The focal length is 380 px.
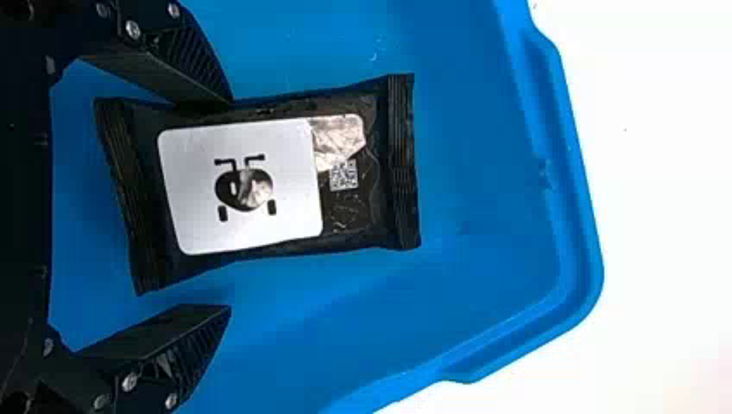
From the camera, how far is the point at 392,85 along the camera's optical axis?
17.8 cm

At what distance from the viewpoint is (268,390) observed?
0.18 metres

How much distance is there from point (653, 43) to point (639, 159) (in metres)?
0.07

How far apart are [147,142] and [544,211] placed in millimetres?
178

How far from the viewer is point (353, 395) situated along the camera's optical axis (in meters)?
0.16

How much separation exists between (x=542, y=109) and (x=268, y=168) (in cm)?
11.8

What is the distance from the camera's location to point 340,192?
18.6cm

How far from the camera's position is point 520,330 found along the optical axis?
168mm

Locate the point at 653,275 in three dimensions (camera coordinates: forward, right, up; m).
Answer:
(0.270, 0.209, -0.051)

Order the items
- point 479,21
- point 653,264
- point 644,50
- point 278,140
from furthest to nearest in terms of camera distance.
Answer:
point 653,264, point 644,50, point 278,140, point 479,21

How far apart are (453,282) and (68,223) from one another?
19.6cm

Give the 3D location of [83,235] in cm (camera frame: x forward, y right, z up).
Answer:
(18.3, -14.0, -1.5)

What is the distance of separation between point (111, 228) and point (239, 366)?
0.320ft

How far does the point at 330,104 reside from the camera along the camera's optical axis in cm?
17.6

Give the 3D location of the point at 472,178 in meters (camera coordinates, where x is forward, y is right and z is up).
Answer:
(0.197, 0.056, 0.014)

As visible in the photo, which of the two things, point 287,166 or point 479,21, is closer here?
point 479,21

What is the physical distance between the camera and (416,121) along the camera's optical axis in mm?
204

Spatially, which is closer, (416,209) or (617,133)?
(416,209)

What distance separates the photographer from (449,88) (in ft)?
0.58

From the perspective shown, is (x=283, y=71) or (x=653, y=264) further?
(x=653, y=264)

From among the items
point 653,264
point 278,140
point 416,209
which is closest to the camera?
point 278,140

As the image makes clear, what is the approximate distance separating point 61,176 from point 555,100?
219 mm

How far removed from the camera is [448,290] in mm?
199
